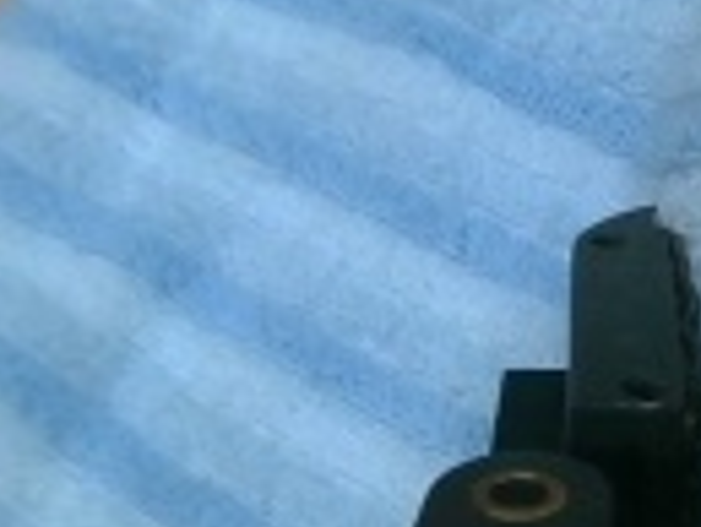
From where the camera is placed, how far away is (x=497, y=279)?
0.343 feet

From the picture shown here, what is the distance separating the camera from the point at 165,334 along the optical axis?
117 millimetres

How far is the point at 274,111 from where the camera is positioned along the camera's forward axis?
0.132 meters

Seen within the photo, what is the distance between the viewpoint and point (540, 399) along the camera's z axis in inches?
3.36

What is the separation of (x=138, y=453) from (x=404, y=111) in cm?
4.2

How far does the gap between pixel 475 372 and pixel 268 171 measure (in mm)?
37

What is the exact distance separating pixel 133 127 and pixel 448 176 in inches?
1.62

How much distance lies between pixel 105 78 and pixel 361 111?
3.6 cm

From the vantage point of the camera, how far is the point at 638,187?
0.345 ft

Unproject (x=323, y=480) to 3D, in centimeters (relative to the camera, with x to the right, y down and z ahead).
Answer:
(-0.2, 1.8, 9.9)

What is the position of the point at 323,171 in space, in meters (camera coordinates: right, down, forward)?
(-0.002, -0.009, 0.123)

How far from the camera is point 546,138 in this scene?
0.113 m

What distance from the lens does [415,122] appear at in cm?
12.1

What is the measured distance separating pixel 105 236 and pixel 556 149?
47mm

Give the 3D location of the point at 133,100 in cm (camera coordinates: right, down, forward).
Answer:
(-2.3, -1.9, 14.2)

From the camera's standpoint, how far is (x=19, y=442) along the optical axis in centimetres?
11.1

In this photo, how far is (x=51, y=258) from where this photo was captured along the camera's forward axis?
12.8cm

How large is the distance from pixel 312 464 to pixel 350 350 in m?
0.011
